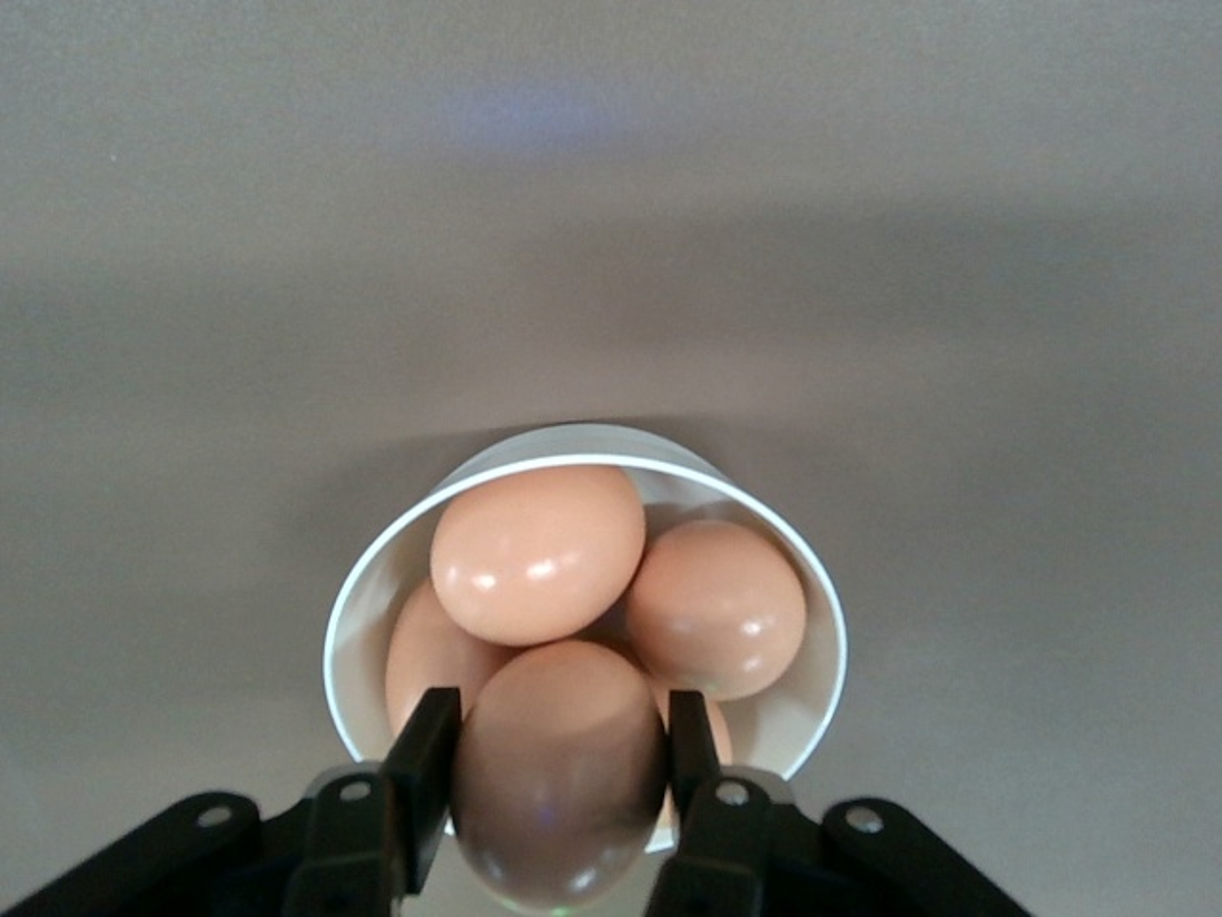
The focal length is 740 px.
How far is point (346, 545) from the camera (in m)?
0.203
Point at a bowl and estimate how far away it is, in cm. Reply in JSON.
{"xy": [778, 725], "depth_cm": 18.7}
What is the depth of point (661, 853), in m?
0.263
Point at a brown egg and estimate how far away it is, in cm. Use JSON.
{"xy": [537, 549], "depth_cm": 15.3}
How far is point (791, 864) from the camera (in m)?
0.105
